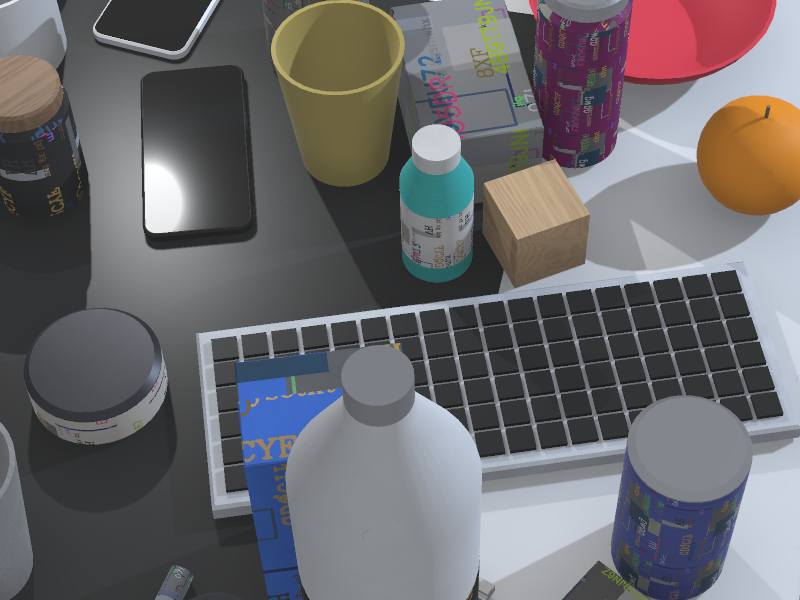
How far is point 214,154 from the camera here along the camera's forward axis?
1173mm

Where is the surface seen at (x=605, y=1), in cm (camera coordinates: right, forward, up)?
(12.7, 104.7, 18.4)

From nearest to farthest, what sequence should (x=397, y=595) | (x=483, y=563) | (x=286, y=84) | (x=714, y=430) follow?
(x=397, y=595)
(x=714, y=430)
(x=483, y=563)
(x=286, y=84)

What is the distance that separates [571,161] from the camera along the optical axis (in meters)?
1.156

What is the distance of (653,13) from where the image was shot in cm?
125.2

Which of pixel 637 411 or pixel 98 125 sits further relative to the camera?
pixel 98 125

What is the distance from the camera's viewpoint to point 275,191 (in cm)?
116.3

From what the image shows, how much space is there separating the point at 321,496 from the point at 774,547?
1.210 ft

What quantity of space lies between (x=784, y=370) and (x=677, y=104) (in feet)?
0.765

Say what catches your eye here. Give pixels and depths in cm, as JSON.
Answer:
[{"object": "can", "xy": [96, 376], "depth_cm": 103.2}, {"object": "bottle", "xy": [436, 206], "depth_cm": 105.1}]

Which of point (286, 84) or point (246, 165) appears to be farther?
point (246, 165)

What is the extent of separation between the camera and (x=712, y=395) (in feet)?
3.396

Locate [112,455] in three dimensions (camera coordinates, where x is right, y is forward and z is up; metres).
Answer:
(-0.176, 1.039, -0.095)

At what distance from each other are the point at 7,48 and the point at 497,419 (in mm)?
449

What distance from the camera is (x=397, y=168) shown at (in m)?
1.173

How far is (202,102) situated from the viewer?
1.203 m

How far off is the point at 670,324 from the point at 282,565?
0.305 metres

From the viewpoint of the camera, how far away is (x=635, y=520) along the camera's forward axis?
0.920 m
